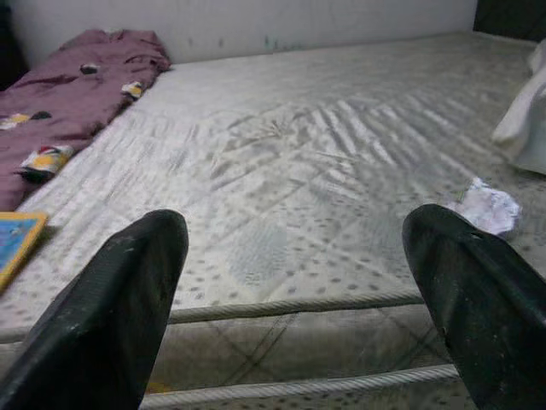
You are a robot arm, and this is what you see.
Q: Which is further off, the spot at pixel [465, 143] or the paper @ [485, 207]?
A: I think the spot at pixel [465, 143].
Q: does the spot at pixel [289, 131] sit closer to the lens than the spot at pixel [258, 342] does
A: no
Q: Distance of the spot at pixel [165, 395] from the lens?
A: Around 0.300 m.
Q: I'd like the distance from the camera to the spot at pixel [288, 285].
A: The spot at pixel [288, 285] sits about 0.321 m away.
